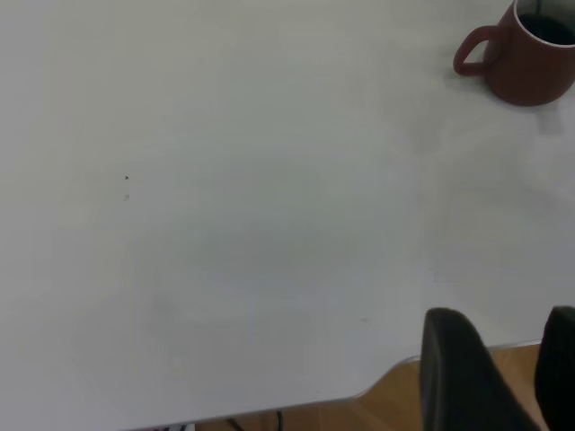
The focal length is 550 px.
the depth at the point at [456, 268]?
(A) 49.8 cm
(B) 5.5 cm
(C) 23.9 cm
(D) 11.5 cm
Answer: (A)
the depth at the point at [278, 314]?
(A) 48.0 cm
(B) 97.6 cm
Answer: (A)
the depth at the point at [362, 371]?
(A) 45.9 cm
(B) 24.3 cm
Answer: (A)
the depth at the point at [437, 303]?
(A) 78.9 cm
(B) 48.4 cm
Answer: (B)
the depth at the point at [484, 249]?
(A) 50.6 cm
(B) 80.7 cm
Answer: (A)
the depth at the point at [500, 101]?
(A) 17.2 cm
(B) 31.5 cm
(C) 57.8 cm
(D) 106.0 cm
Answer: (C)
